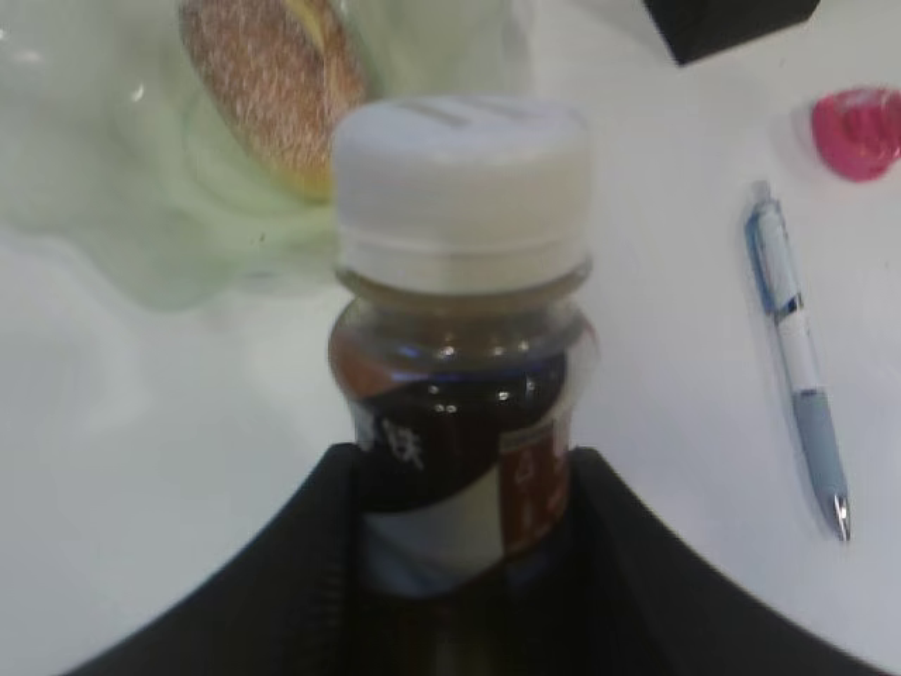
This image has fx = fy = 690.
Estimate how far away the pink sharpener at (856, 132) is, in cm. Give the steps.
Real size: about 4.1 cm
Opposite edges: (856, 89), (856, 180)
Size in pixels = 180 - 89 = 91 px
Depth = focal length * real size / size in pixels = 690 * 4.1 / 91 = 31.1 cm
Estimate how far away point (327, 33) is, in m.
0.281
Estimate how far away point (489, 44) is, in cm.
28.2
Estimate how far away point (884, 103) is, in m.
0.306
